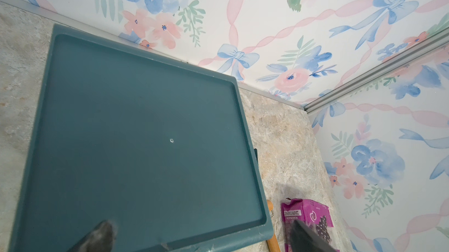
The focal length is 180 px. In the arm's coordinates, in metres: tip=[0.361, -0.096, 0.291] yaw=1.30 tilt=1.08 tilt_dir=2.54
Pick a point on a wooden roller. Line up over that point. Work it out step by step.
Wooden roller: pixel (273, 247)
Where the gripper would land: (164, 230)
Error right in the image ≈ 0.348 m
Error up in the image ≈ -0.026 m
Image right, in the arm's axes = (cos(yaw), sin(yaw)) = (cos(1.30), sin(1.30)) = (0.267, 0.964)
Image up, in the arm's axes = (-sin(yaw), cos(yaw)) = (-0.964, 0.267)
Move = error right · image right + error up · image up = 0.348 · (0.267, 0.964) + (-0.026) · (-0.964, 0.267) = (0.118, 0.329) m
Target = tip + move = (0.361, -0.096) + (0.118, 0.329) = (0.479, 0.233) m
Length of the move = √(0.118² + 0.329²) = 0.350 m
Already lined up (within 0.02 m)? 0.350 ≥ 0.02, so no
